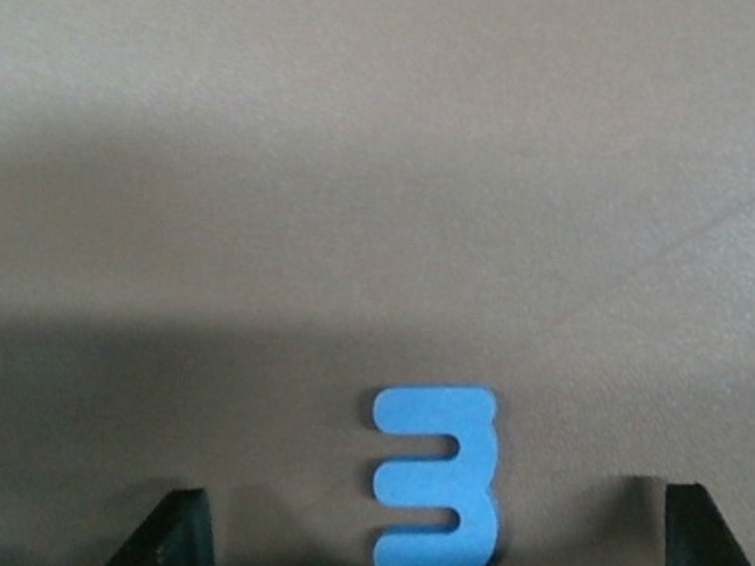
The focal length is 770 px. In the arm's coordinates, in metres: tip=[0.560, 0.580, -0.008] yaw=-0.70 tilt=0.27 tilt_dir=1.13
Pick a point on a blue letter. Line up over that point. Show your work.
Blue letter: at (413, 553)
Where the gripper would land: (439, 497)
Error right in the image ≈ -0.004 m
Error up in the image ≈ -0.009 m
Image right, in the arm's axes = (cos(yaw), sin(yaw)) = (cos(-0.70), sin(-0.70)) = (0.765, -0.644)
Image up, in the arm's axes = (-sin(yaw), cos(yaw)) = (0.644, 0.765)
Move = error right · image right + error up · image up = -0.004 · (0.765, -0.644) + (-0.009) · (0.644, 0.765) = (-0.009, -0.004) m
New position = tip + move = (0.560, 0.580) + (-0.009, -0.004) = (0.551, 0.576) m
Distance to move = √((-0.009)² + (-0.004)²) = 0.010 m
Lined up before the move (within 0.02 m)? 0.010 < 0.02, so yes
